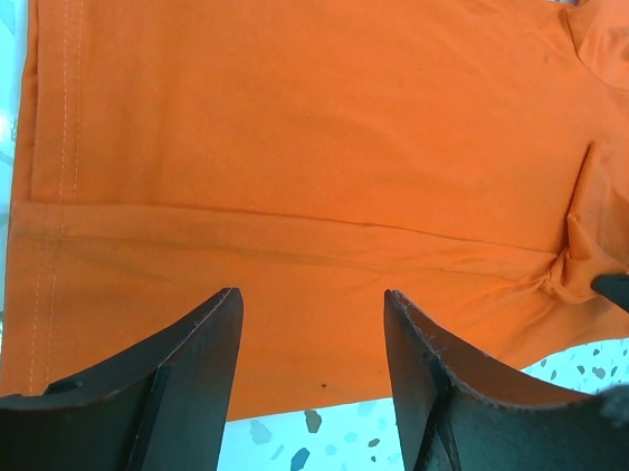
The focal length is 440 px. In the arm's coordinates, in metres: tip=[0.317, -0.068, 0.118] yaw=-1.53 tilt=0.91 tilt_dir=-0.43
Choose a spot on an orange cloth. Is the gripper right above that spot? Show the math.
Orange cloth: pixel (314, 132)
Where the gripper would land: (221, 258)
Gap right in the picture ≈ 0.059 m
Gap up in the picture ≈ 0.074 m
Picture right, in the arm's axes = (cos(yaw), sin(yaw)) = (cos(-1.53), sin(-1.53)) = (0.041, -0.999)
Picture up, in the arm's axes = (-sin(yaw), cos(yaw)) = (0.999, 0.041)
Move = gap right × picture right + gap up × picture up = 0.059 × (0.041, -0.999) + 0.074 × (0.999, 0.041) = (0.076, -0.056) m
Target = tip + move = (0.317, -0.068) + (0.076, -0.056) = (0.393, -0.124) m
Distance to move = √(0.076² + (-0.056)²) = 0.094 m
Lined up (within 0.02 m)? 0.094 ≥ 0.02, so no
